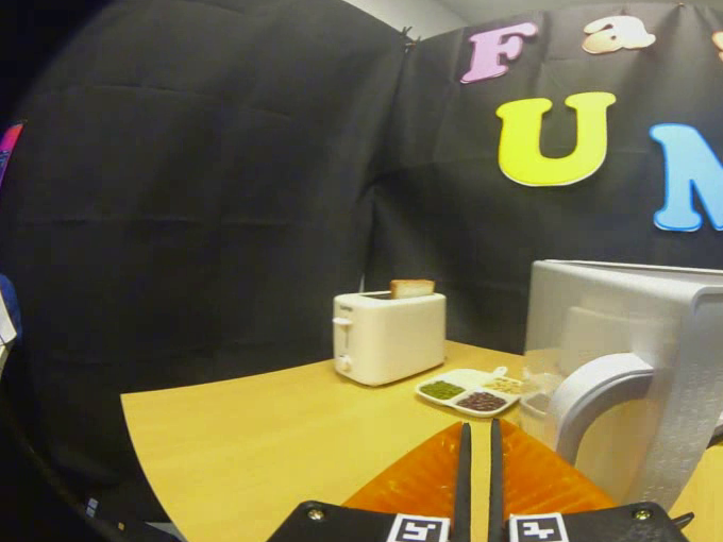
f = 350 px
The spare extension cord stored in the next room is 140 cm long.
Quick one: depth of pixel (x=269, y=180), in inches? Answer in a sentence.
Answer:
The z-distance from the camera to pixel (x=269, y=180) is 36.7 inches.
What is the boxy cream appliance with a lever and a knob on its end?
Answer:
A toaster
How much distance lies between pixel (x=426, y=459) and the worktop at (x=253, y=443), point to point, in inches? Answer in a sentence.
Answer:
In the real scene, pixel (x=426, y=459) and the worktop at (x=253, y=443) are separated by 14.5 inches, point to point.
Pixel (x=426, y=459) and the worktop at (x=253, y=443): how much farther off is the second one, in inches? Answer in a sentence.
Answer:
The range offset of the worktop at (x=253, y=443) beyond pixel (x=426, y=459) is 11.0 inches.
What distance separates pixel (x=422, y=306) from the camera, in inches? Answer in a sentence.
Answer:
From the viewpoint of this photo, pixel (x=422, y=306) is 25.0 inches away.
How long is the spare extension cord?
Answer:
The spare extension cord is 140 cm long.
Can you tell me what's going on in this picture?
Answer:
A gripper with orange fingers is facing a pale wooden table that holds a toaster with bread in it, a divided white dish of beans or grains and a large whitish container with a handle, in front of black sheeting decorated with colorful letters.
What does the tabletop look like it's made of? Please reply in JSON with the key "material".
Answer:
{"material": "wood or wood-effect laminate"}
